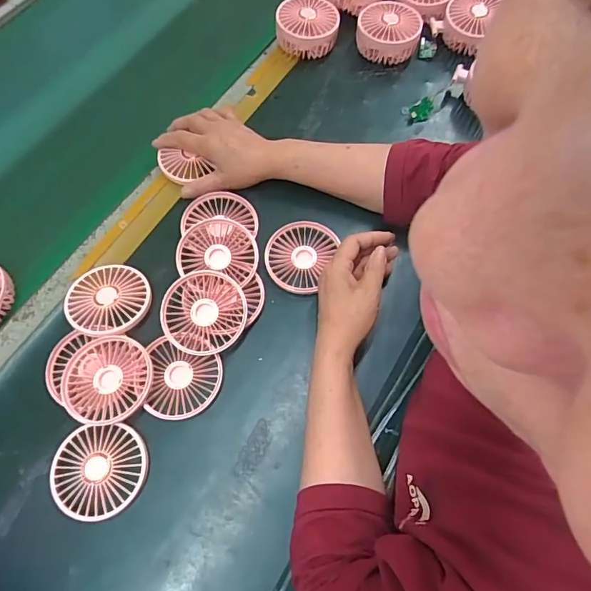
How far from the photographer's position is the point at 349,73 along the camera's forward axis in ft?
2.048

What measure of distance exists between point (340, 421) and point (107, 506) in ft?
0.753

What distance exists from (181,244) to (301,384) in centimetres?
20.4

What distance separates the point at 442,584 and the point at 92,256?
46.7cm

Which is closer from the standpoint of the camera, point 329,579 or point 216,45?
point 329,579

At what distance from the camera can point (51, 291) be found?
1.618 feet

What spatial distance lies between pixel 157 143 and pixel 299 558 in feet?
1.567

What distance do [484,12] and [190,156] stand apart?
0.454 metres

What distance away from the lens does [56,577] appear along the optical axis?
1.297ft

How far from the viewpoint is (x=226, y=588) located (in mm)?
392

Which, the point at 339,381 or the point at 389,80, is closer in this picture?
the point at 339,381

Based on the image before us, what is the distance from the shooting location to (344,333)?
41.6 centimetres

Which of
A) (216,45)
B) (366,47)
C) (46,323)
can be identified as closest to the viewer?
(46,323)

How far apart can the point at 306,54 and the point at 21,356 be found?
531 millimetres

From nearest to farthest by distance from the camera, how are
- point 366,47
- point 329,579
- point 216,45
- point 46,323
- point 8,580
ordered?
1. point 329,579
2. point 8,580
3. point 46,323
4. point 366,47
5. point 216,45

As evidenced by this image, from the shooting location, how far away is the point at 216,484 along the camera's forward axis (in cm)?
42.2

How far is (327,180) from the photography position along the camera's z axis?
0.510 metres

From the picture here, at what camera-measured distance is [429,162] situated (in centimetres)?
47.3

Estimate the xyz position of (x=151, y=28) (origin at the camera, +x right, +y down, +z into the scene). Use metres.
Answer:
(-0.281, -0.520, 0.850)

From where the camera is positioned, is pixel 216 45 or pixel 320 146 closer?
pixel 320 146

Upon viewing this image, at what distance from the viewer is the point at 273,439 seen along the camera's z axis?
0.436 meters

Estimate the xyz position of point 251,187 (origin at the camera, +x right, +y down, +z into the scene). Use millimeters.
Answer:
(-55, -133, 539)

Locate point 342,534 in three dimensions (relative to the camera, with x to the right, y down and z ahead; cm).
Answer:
(3.7, 18.6, 34.1)
